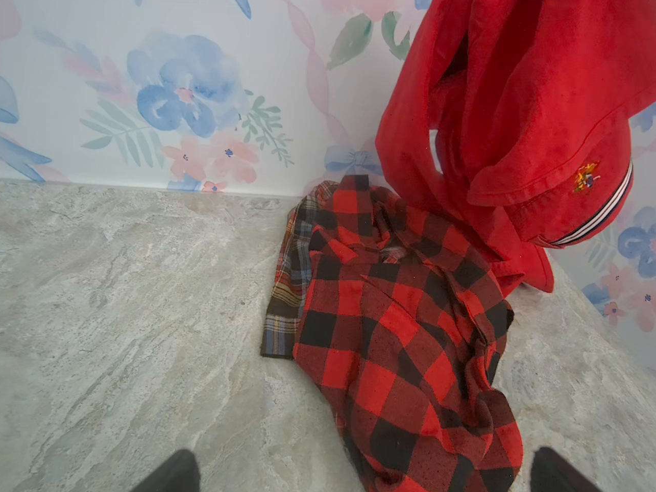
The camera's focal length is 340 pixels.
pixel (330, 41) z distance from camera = 54 cm
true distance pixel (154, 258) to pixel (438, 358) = 39 cm
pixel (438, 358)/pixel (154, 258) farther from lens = Pixel (154, 258)
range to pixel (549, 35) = 24 cm
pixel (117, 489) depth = 31 cm
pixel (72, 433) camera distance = 33 cm
